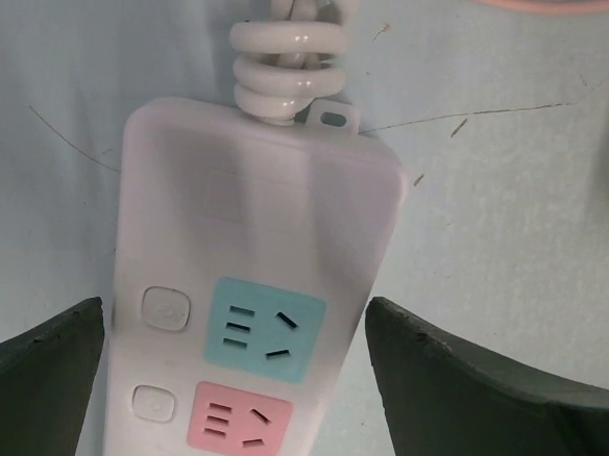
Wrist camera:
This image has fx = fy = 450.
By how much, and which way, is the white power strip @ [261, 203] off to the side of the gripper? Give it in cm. 0.8 cm to the right, approximately.
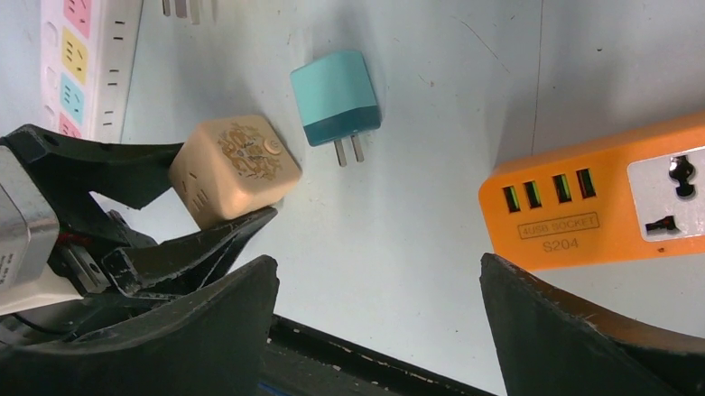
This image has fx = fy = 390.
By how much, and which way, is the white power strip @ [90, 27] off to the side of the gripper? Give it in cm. 22.1 cm to the left, approximately.
